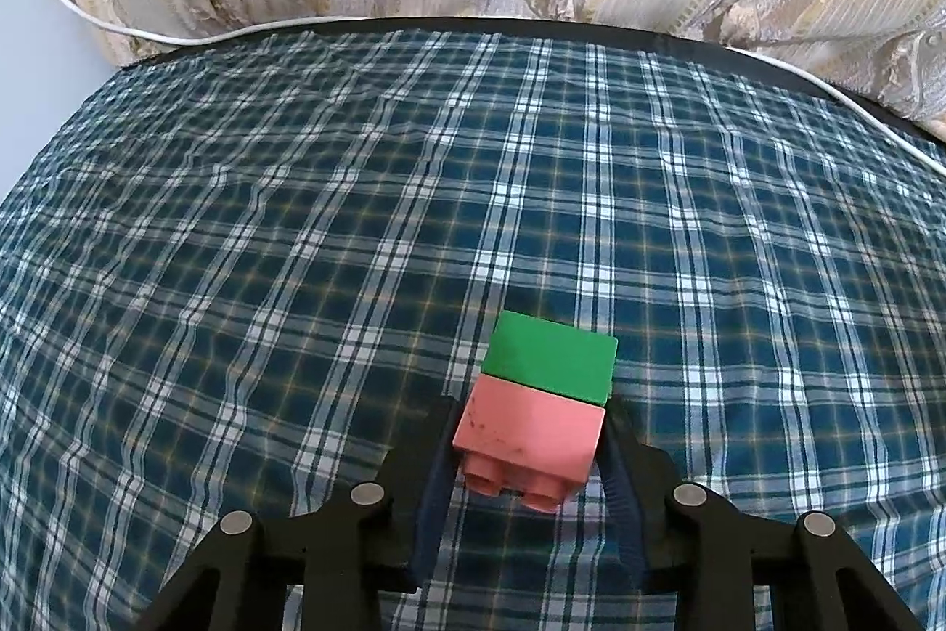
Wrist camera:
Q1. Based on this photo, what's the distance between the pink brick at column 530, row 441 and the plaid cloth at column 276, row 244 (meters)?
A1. Approx. 0.136 meters.

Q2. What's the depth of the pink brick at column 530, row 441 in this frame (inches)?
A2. Approx. 3.8 inches.

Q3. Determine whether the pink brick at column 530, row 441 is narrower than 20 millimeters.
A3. No.

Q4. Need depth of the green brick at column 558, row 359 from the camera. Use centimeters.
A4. Approx. 10.8 centimeters.

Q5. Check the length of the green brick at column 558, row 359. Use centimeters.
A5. Approx. 3.1 centimeters.

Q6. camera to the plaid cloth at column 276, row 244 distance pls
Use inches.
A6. Approx. 6.5 inches.

